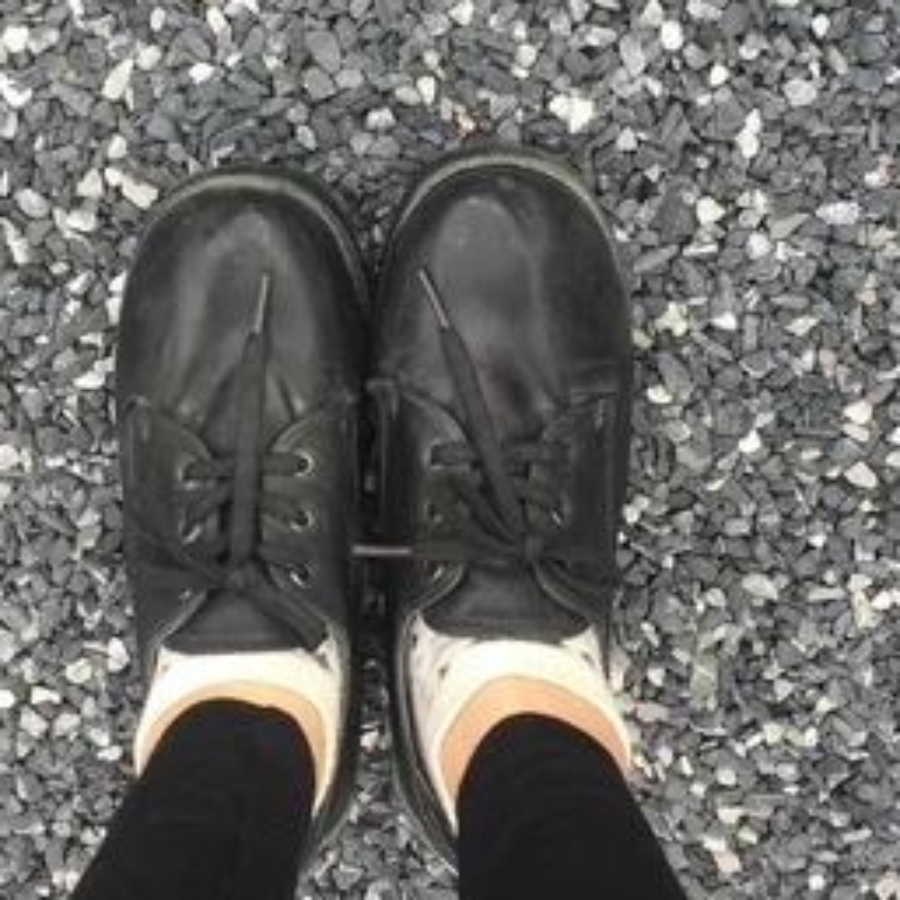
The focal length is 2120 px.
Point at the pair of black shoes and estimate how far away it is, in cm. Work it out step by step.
Location: (446, 453)
Edge pixels: (313, 845), (439, 166)
Span in pixels = √((439 − 313)² + (845 − 166)²) = 691 px
Real span ≈ 25.9 cm
Distance from the camera = focal length × real span / span in pixels = 2120 × 25.9 / 691 = 79.5 cm
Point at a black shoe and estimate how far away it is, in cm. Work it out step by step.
Location: (499, 446)
Edge pixels: (450, 859), (513, 152)
Span in pixels = √((513 − 450)² + (859 − 152)²) = 710 px
Real span ≈ 26.5 cm
Distance from the camera = focal length × real span / span in pixels = 2120 × 26.5 / 710 = 79.1 cm
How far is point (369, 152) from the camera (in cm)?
80.3
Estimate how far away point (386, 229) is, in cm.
81.2
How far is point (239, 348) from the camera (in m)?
0.799
